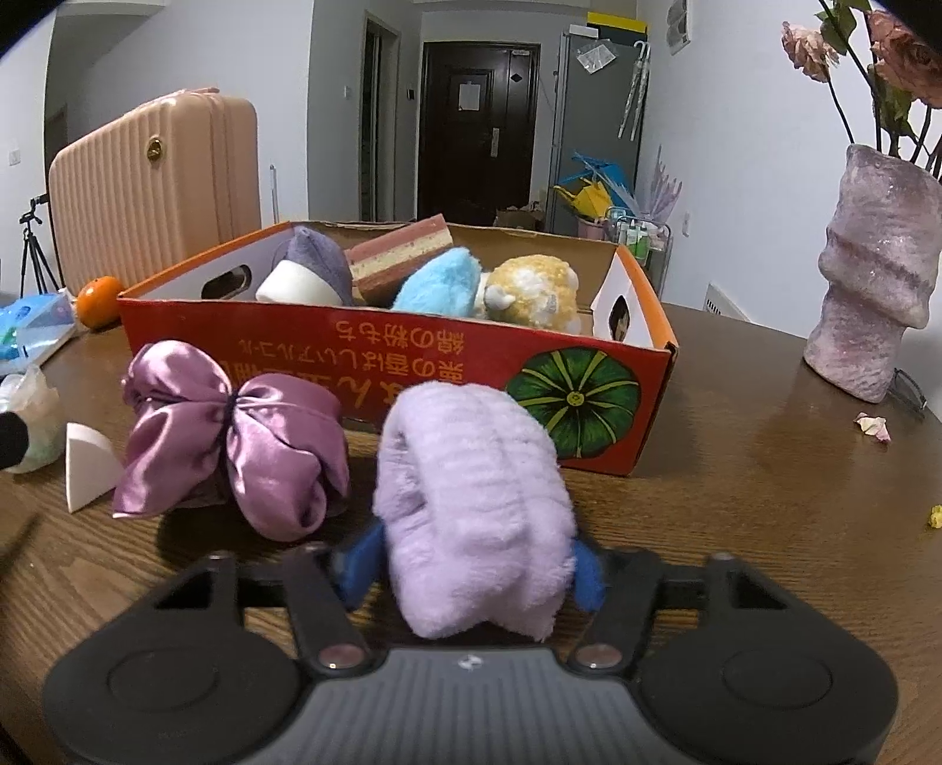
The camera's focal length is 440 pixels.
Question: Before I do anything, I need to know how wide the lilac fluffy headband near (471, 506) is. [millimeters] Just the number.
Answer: 59

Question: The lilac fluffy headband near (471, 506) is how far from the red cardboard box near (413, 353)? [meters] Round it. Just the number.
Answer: 0.10

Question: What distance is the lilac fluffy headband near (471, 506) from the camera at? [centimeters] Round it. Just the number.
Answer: 11

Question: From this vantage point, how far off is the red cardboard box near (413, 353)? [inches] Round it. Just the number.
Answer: 7

